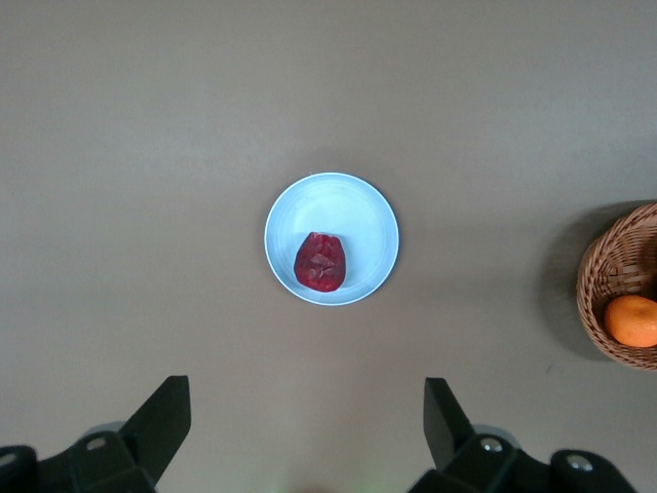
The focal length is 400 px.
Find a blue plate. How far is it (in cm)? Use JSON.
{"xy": [336, 204], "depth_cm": 60.2}
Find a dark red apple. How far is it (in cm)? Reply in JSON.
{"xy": [320, 266], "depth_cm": 55.4}
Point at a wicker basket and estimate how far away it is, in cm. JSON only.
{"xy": [619, 264], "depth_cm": 58.3}
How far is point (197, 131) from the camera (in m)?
0.595
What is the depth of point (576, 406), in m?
0.646
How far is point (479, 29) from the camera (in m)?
0.553
